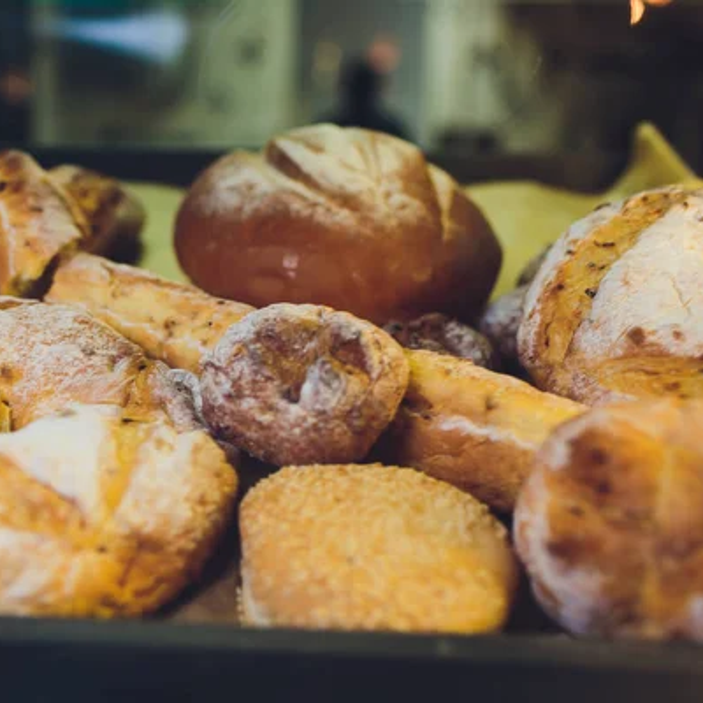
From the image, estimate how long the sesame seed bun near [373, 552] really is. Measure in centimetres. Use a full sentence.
Measured end to end, the sesame seed bun near [373, 552] is approximately 11.5cm.

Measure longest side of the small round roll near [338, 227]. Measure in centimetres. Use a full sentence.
The longest measurement of the small round roll near [338, 227] is around 19.3cm.

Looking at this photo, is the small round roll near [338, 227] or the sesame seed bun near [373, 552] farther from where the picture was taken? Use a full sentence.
Out of the small round roll near [338, 227] and the sesame seed bun near [373, 552], the one further from the camera is the small round roll.

